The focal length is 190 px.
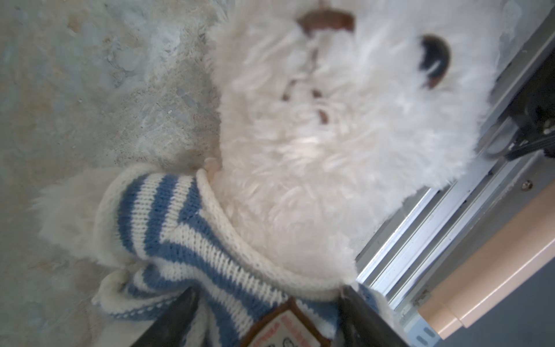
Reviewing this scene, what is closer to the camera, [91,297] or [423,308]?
[91,297]

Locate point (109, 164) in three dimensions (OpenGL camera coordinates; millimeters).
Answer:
(-109, 13, -133)

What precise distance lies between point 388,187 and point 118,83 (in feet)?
0.542

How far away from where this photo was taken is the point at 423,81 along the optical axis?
0.210ft

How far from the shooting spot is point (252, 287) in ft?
0.240

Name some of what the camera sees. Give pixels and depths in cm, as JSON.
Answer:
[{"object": "blue-and-white striped shirt", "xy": [186, 234], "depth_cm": 8.4}]

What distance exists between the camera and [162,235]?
88 mm

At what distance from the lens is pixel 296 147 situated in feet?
0.225

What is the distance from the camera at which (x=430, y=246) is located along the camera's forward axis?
0.193 meters

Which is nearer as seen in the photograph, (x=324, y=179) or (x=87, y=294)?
(x=324, y=179)

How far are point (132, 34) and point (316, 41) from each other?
0.126 m

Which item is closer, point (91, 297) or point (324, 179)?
point (324, 179)

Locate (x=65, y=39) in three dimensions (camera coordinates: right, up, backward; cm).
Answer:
(-12.2, 8.3, -11.8)

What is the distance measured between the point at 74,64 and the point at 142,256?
12.2 cm

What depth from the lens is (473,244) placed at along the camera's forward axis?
185mm

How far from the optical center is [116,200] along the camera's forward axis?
0.303ft

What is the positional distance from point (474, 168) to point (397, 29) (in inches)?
8.00

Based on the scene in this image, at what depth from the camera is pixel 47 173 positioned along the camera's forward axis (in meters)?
0.129
